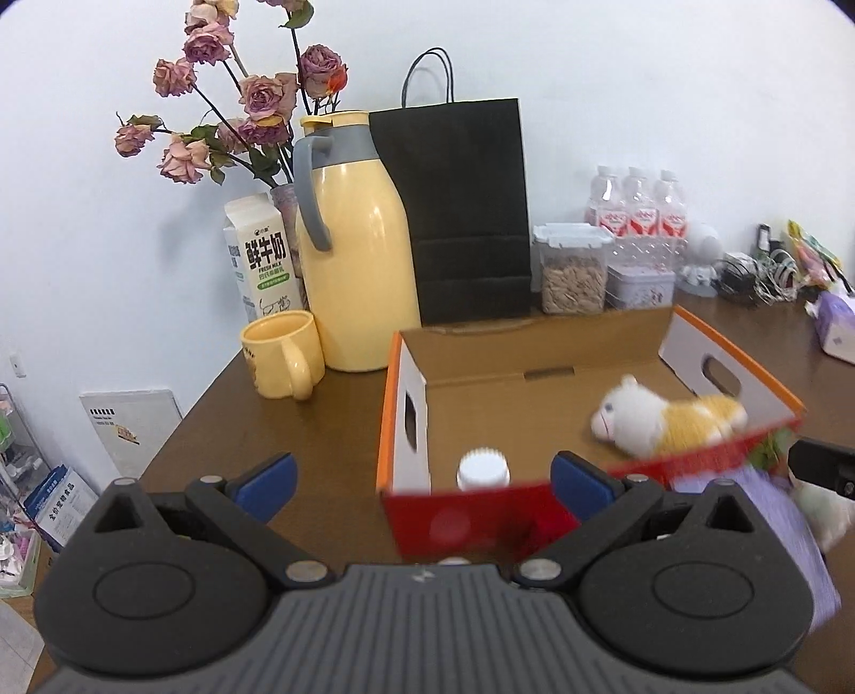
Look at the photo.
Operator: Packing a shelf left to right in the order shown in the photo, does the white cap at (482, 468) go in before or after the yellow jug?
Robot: after
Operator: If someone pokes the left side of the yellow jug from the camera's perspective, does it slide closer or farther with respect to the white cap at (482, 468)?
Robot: closer
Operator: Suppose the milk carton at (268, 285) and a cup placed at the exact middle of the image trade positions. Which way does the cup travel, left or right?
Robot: left
